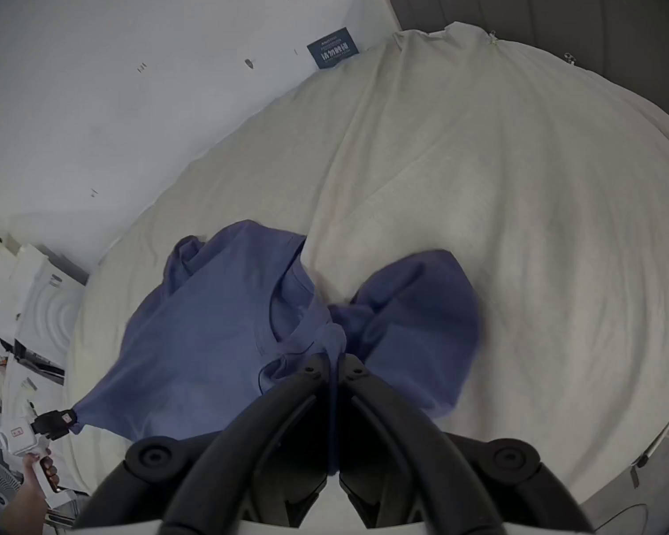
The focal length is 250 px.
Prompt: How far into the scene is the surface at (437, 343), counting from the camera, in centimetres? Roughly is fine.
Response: ~16cm.

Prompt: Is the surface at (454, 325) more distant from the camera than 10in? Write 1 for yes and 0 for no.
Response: 0

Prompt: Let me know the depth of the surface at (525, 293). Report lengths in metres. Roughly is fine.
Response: ~0.17m.

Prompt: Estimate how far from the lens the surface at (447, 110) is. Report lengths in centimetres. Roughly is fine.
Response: ~29cm.

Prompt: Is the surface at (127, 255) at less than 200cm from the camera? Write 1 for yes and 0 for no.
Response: 1

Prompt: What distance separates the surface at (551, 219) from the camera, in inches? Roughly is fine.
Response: ~7in.

